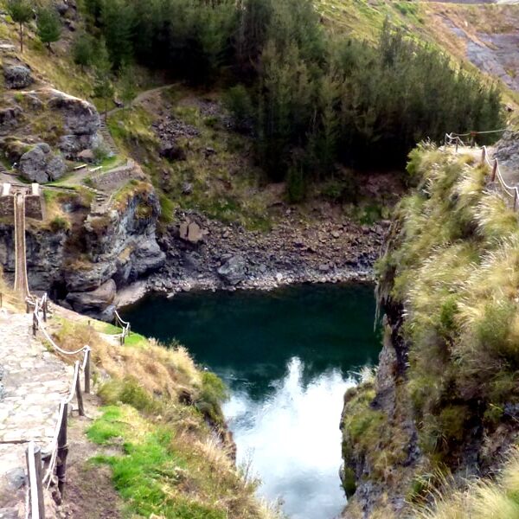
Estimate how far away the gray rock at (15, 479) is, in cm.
878.1
